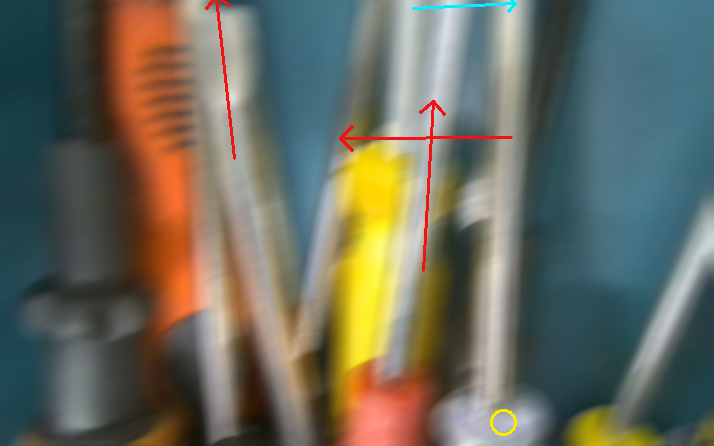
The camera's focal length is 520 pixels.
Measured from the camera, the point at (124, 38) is 0.085 meters away.
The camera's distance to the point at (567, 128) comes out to 0.081 meters.
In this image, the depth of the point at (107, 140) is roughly 0.085 meters.
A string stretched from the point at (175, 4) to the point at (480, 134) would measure 0.047 meters.
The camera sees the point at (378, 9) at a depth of 0.084 meters.
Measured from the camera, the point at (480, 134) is 0.082 meters away.
